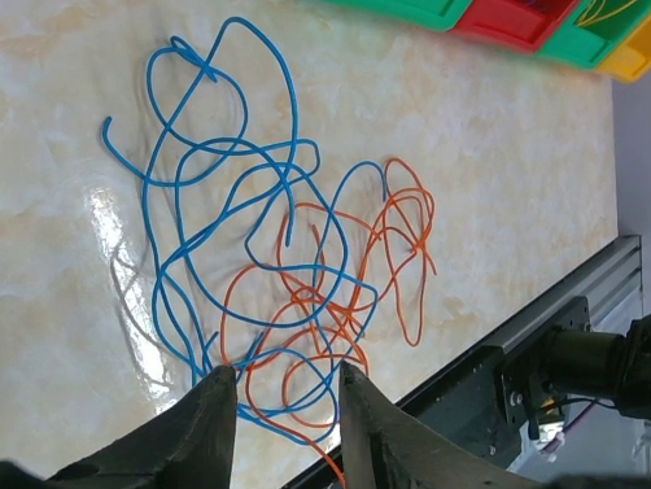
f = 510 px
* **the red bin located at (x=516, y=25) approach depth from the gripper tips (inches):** 12.2
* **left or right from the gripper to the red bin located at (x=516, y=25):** right
